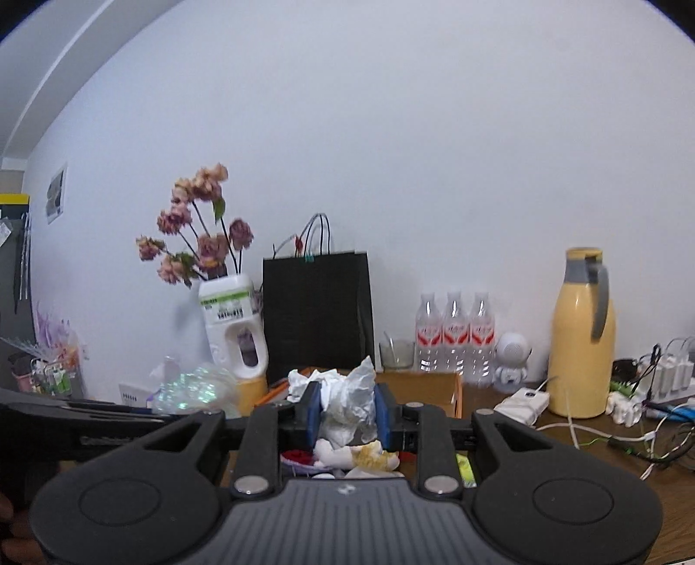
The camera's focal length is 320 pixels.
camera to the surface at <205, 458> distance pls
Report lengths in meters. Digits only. 0.067
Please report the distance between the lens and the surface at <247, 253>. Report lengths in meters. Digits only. 0.894
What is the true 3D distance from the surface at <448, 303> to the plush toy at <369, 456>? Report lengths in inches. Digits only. 18.4
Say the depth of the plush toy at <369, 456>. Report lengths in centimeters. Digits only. 34.7
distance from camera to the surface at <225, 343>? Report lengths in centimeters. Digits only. 60.3
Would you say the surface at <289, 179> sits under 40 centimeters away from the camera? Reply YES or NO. NO.
